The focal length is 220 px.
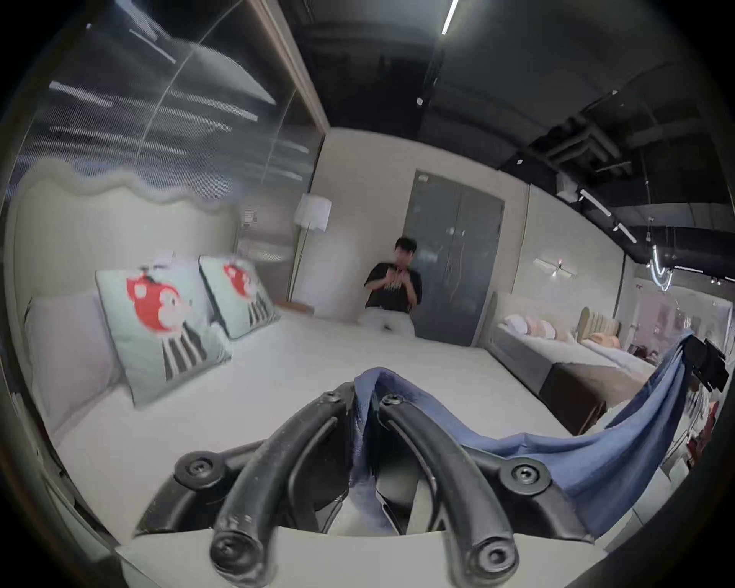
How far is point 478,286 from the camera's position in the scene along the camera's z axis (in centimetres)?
294.2

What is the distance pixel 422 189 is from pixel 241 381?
9.866 ft

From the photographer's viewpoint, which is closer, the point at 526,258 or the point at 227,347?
the point at 227,347

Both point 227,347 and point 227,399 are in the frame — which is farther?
point 227,347

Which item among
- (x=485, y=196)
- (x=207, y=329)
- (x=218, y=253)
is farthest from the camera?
(x=485, y=196)

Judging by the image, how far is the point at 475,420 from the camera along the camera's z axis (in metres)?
0.644

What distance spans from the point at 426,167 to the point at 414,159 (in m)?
0.216

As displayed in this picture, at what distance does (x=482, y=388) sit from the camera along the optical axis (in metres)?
0.895

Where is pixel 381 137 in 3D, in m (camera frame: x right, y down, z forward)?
(0.186, -2.270, 2.630)

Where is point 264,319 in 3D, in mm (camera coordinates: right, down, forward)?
(-539, 133, 1045)

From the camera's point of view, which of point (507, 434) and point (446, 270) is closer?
point (507, 434)

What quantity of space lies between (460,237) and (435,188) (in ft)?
2.575

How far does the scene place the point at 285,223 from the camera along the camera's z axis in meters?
2.314

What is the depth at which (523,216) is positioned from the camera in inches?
107.08

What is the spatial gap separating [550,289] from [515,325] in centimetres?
126.9

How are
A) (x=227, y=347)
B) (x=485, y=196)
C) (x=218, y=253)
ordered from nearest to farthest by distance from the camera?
(x=227, y=347), (x=218, y=253), (x=485, y=196)

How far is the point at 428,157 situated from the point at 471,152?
24.84 inches

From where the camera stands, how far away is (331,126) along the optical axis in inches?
103.29

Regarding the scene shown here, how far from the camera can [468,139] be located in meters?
2.175

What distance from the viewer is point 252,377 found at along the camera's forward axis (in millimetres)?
642

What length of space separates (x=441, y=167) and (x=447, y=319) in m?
2.228

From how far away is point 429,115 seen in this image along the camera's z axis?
6.389 feet

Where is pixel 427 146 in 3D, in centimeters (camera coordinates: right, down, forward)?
(85.9, -213.6, 262.7)
